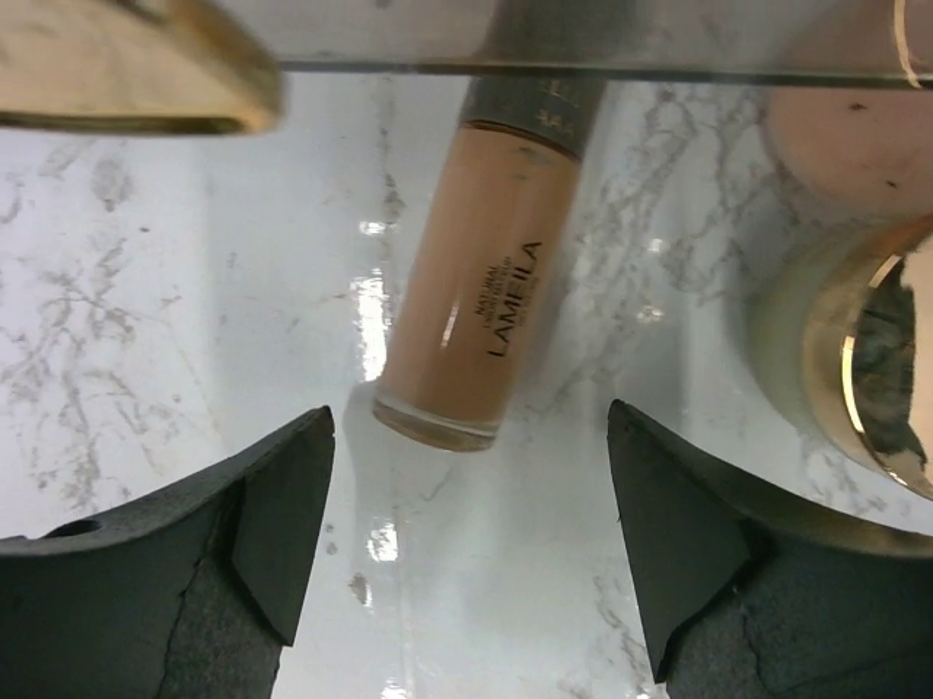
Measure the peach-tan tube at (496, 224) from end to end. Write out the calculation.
Actual span ≈ 8.7 cm
Endpoints: (427, 443), (543, 80)
Span in the image = √((543 - 427)² + (443 - 80)²) = 381 px
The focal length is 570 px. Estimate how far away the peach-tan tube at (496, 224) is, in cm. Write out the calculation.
Distance = focal length × actual span / span in the image = 570 × 8.7 / 381 = 13.0 cm
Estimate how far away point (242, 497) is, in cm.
9.2
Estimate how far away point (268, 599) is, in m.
0.10
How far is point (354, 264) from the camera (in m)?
0.16
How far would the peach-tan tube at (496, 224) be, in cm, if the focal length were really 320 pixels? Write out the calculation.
Distance = focal length × actual span / span in the image = 320 × 8.7 / 381 = 7.3 cm
